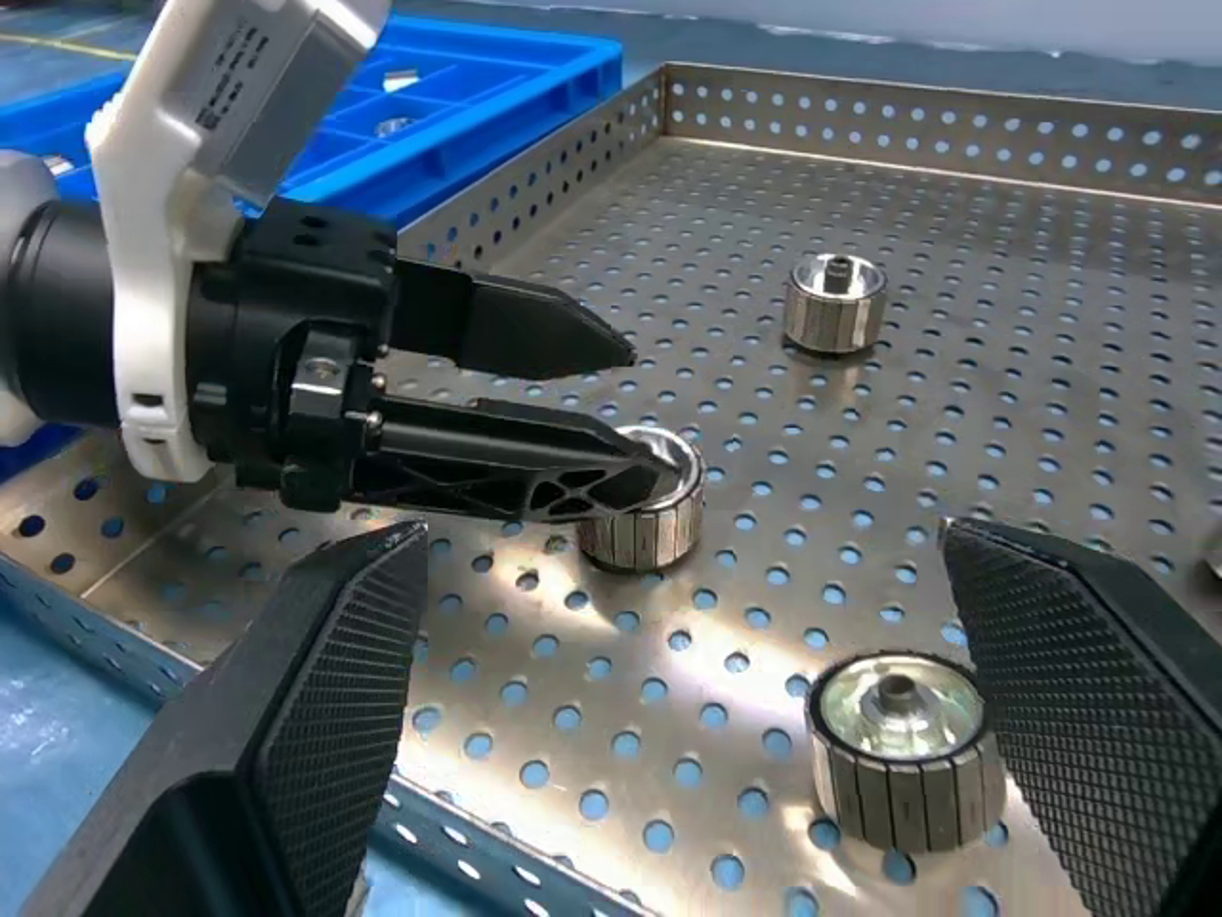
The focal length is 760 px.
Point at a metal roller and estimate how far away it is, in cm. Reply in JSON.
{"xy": [909, 778], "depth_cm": 13.5}
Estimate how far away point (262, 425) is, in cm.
15.7
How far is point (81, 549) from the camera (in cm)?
21.2
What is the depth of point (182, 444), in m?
0.157
